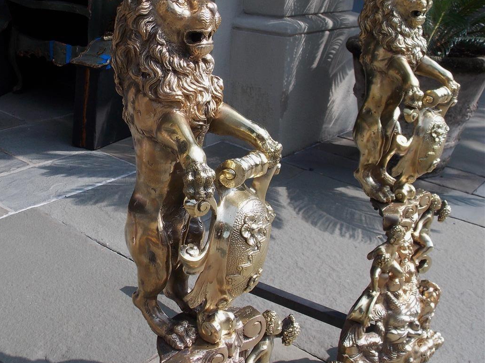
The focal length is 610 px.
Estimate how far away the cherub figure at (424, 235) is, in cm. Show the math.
Edge pixels: (445, 200), (417, 273)
True size ≈ 30.1 cm
Apparent size = √((445 − 417)² + (273 − 200)²) = 78 px
Depth = focal length × true size / apparent size = 610 × 30.1 / 78 = 235.4 cm
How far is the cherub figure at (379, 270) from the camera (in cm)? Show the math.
Edge pixels: (399, 225), (364, 328)
True size ≈ 39.0 cm
Apparent size = √((399 − 364)² + (328 − 225)²) = 109 px
Depth = focal length × true size / apparent size = 610 × 39.0 / 109 = 218.3 cm
